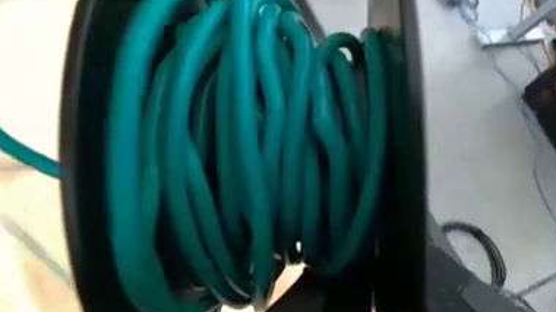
The camera is separated from the surface at (70, 101) by three inches.
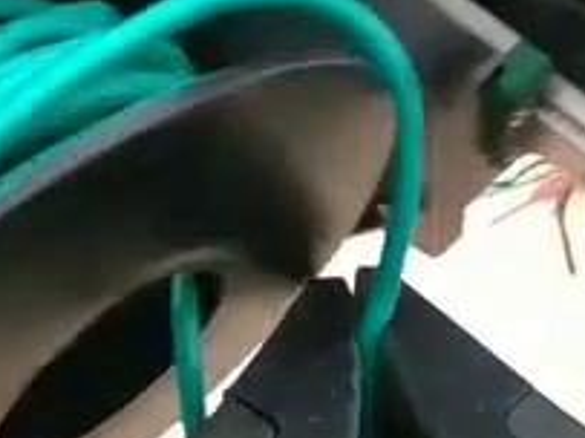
The camera is separated from the surface at (110, 347) by four inches.
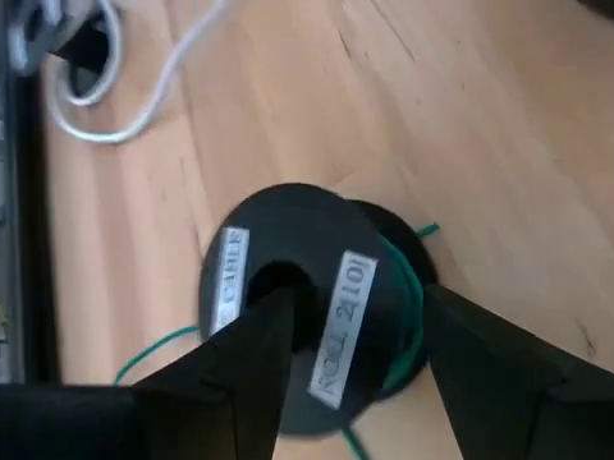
The camera is separated from the surface at (302, 260) by four inches.
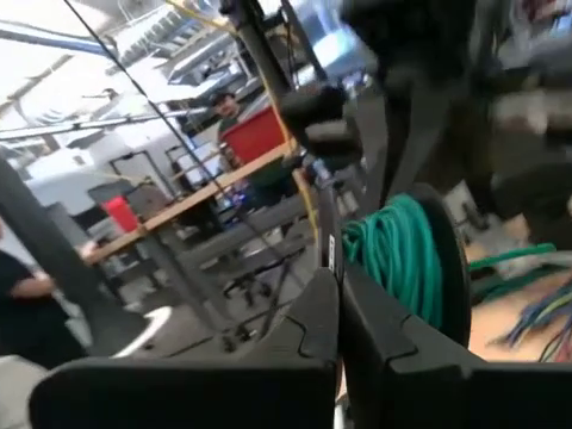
The camera is separated from the surface at (543, 318) by sixteen inches.
